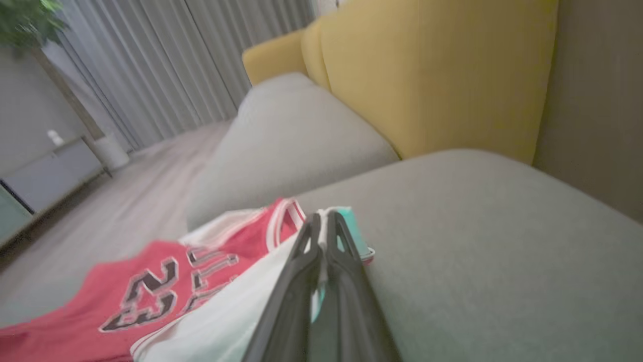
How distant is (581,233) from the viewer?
0.232 meters

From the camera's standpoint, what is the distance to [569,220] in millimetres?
249

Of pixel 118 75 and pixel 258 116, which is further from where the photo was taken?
pixel 118 75

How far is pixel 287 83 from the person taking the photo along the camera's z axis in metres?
1.899

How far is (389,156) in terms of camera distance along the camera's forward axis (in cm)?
60.5

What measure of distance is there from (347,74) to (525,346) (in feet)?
3.199

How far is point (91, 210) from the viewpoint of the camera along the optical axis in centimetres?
190.1

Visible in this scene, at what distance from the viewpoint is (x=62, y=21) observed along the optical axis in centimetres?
235.3

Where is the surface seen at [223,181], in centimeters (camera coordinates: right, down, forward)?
(-25.5, 0.1, 64.6)

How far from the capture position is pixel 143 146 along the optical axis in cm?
356.8

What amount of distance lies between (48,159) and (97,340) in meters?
2.686

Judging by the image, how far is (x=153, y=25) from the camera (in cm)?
301.4

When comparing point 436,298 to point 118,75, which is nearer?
point 436,298

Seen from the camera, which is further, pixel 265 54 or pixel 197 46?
pixel 197 46

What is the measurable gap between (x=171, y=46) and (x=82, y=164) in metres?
1.758

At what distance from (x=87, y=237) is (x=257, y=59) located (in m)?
2.057

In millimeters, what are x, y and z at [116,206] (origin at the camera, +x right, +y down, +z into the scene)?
(-1533, 192, 1805)
